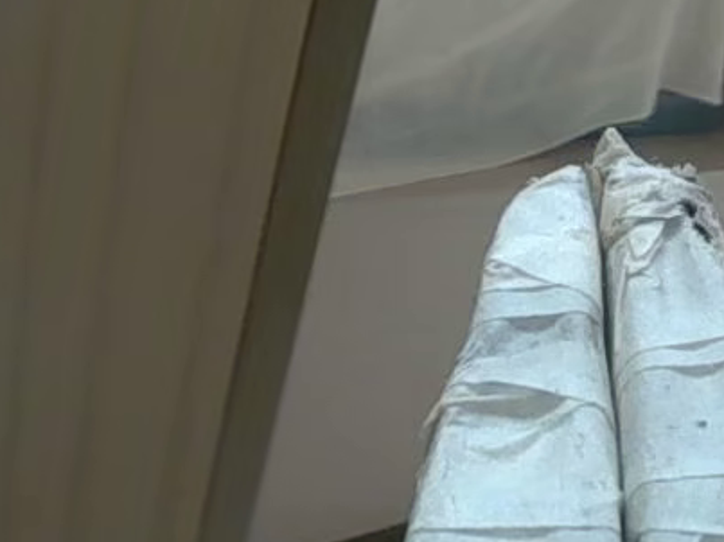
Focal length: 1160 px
(1) Camera-to-spot at 97,349 range?
[A] 0.176 m
[B] 0.621 m
[C] 0.094 m
[D] 0.331 m
Solution: D
(2) is the spot at 36,255 closer than 0.5 m to the camera
[A] No
[B] Yes
Solution: B
(3) depth from camera for the spot at 49,244
[A] 0.212 m
[B] 0.344 m
[C] 0.560 m
[D] 0.910 m
Solution: B
(4) Going by depth from the camera, is the spot at 178,345 the nearer one relative to the spot at 478,200?
[A] Yes
[B] No
Solution: A
(5) So how far away from us is the spot at 70,51 in this picture?
[A] 0.521 m
[B] 0.309 m
Solution: B
(6) How much is the distance from the spot at 49,244 to the spot at 97,349?
[A] 0.024 m
[B] 0.011 m
[C] 0.016 m
[D] 0.036 m
Solution: D
(7) Find out if the spot at 200,268 is farther than 0.2 m from the camera
[A] Yes
[B] No
Solution: A
